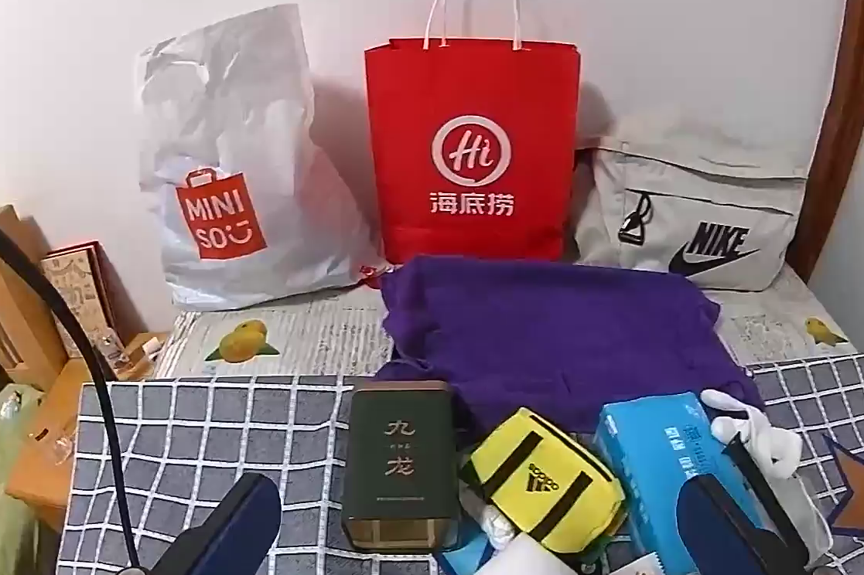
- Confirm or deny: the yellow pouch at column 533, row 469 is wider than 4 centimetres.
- yes
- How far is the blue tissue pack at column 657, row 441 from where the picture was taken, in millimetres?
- 338 millimetres
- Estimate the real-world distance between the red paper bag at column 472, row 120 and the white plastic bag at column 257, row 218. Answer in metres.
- 0.245 metres
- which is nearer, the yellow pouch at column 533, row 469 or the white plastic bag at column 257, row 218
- the yellow pouch
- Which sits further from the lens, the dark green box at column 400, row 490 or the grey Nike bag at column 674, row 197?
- the grey Nike bag
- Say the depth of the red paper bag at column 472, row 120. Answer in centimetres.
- 46.7 centimetres
